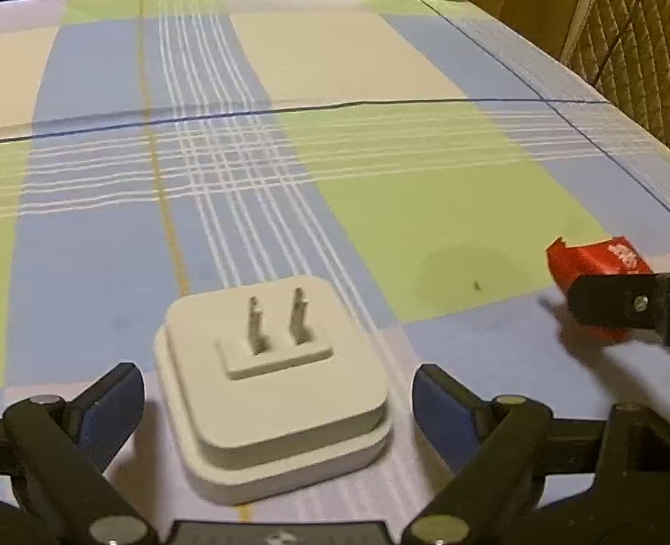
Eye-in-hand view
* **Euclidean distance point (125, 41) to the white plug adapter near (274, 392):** 33.7 centimetres
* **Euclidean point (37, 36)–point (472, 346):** 38.9 centimetres
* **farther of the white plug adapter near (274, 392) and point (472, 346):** point (472, 346)
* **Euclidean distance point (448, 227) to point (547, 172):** 10.3 centimetres
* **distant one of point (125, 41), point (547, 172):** point (125, 41)
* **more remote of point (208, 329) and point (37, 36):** point (37, 36)
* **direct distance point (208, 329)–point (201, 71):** 25.1 centimetres
